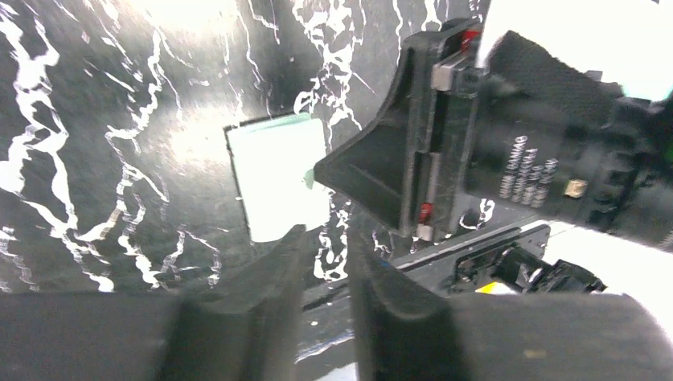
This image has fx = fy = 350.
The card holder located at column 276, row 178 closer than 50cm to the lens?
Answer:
yes
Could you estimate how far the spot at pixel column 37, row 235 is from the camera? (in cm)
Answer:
approximately 24.7cm
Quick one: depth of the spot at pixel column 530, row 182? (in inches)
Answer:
approximately 5.7in
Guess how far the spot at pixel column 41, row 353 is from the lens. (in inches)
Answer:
approximately 1.2in
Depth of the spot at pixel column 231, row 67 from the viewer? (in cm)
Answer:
approximately 26.6cm
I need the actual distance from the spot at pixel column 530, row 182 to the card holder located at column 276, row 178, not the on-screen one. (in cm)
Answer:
approximately 21.5cm
